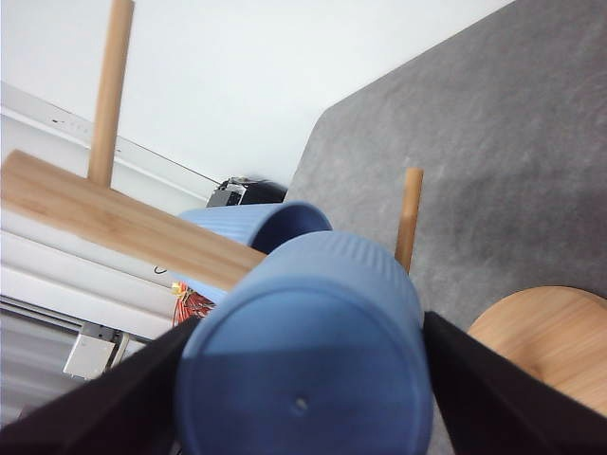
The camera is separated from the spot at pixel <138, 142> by 201cm.
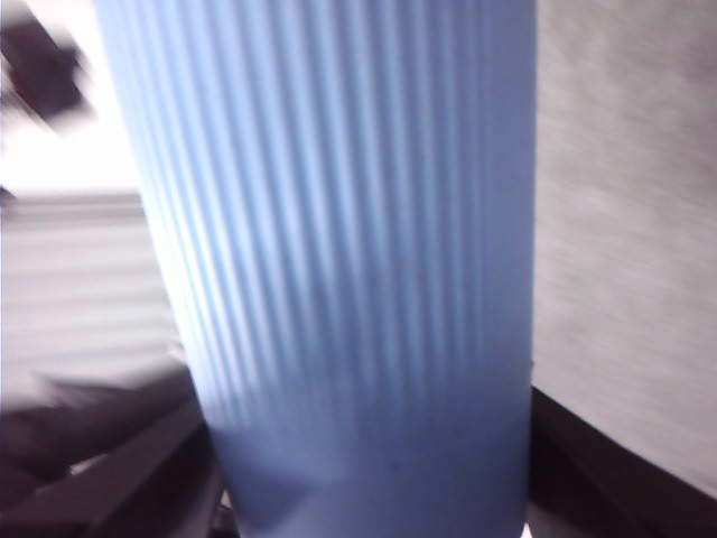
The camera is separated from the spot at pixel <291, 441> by 8cm.
